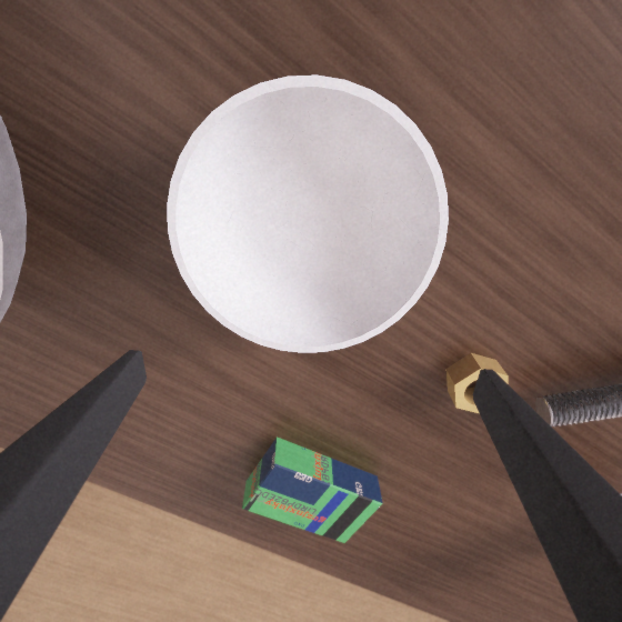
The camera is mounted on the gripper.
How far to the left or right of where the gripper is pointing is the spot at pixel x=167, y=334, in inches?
3 left
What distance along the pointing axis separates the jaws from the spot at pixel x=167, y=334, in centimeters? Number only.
7
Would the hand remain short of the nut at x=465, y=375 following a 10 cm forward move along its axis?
no
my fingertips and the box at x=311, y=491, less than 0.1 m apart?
no
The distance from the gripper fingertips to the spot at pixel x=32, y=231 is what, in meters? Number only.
0.14
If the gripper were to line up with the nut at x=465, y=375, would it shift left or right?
right
